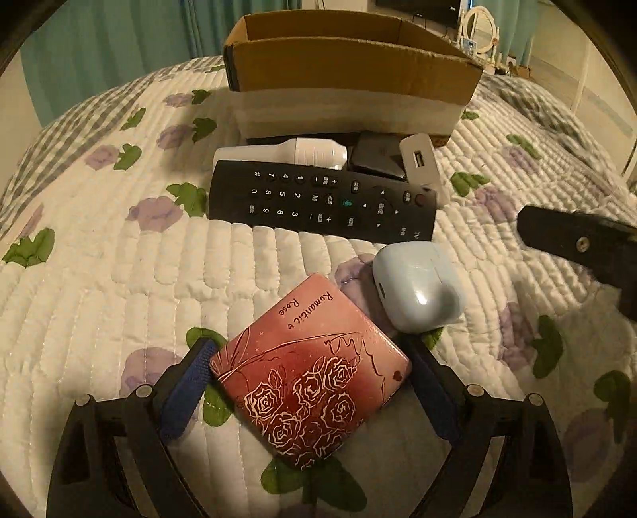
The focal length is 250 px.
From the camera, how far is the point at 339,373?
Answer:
The depth is 0.095 meters.
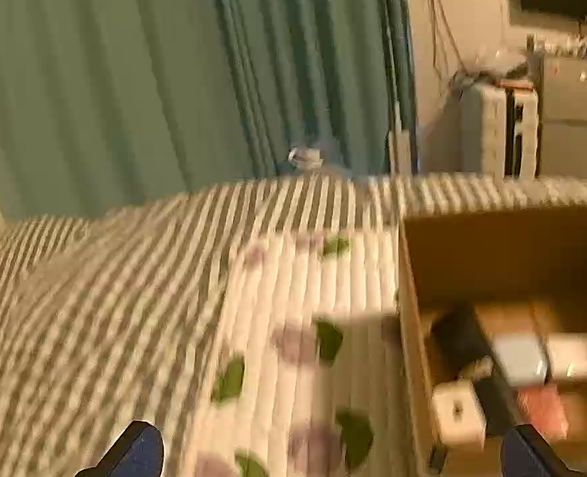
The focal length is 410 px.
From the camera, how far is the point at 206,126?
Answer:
The depth is 1.762 meters.
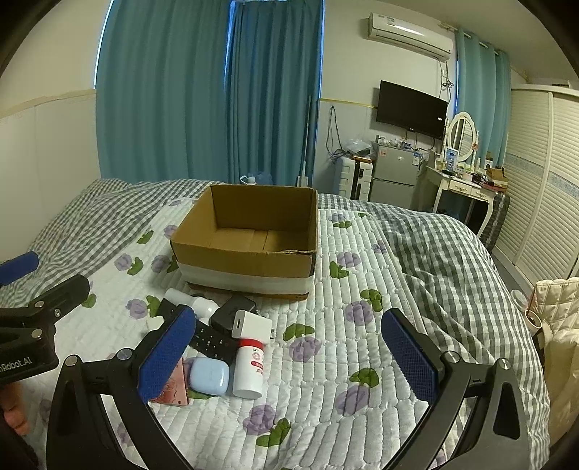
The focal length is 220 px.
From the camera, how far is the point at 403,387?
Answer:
The depth is 0.174 meters.
